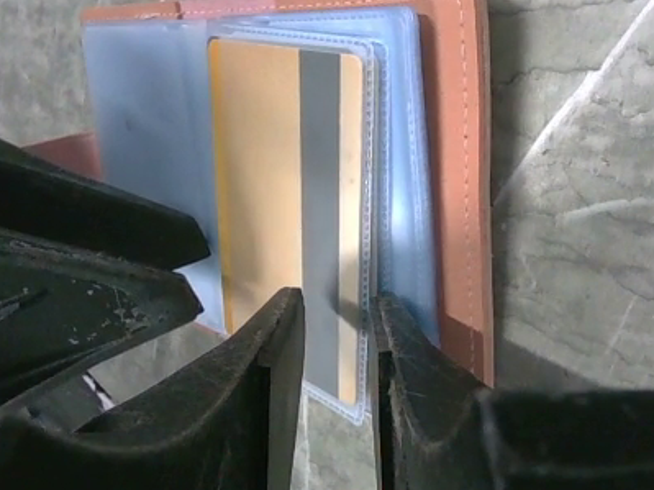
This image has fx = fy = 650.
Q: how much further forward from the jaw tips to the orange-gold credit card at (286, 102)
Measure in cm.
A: 3.5 centimeters ahead.
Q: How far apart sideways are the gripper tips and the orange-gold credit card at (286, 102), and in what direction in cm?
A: Best guess: 1.5 centimeters left.
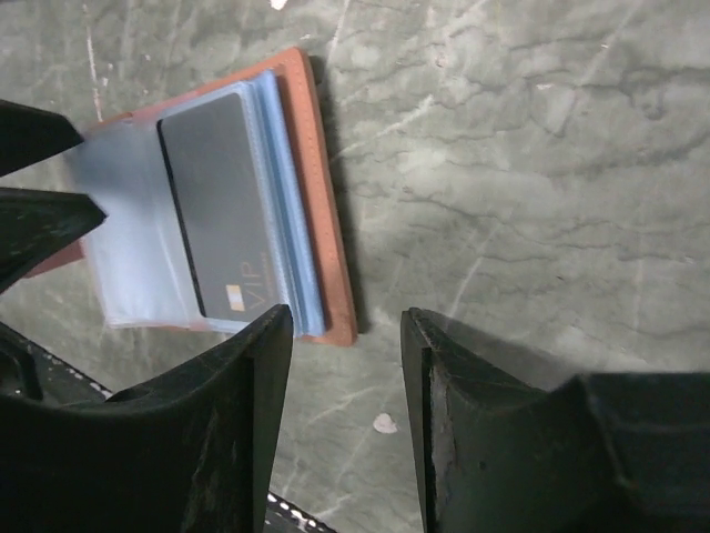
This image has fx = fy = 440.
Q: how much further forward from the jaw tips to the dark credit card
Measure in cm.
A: 5.4 centimeters ahead.
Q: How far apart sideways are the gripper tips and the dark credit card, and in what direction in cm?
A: Best guess: 5.6 centimeters left.
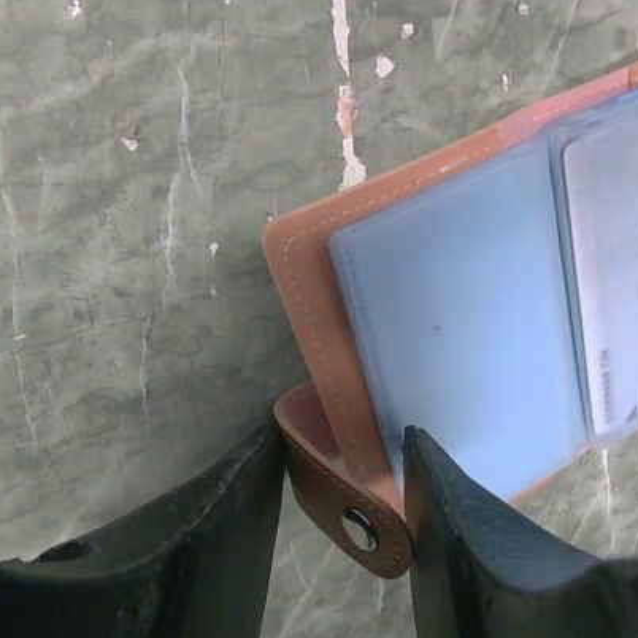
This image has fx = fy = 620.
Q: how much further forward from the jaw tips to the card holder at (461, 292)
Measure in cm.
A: 2.2 centimeters ahead.
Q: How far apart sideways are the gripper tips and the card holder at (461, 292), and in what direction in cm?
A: Best guess: 2.0 centimeters right.
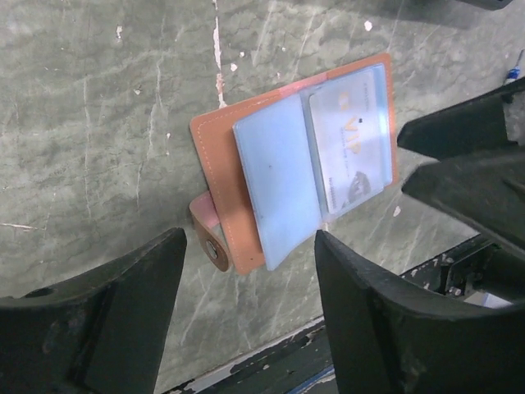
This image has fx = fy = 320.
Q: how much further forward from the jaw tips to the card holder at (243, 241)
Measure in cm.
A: 2.8 centimeters ahead.
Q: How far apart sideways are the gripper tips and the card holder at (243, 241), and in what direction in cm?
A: Best guess: 1.3 centimeters left.
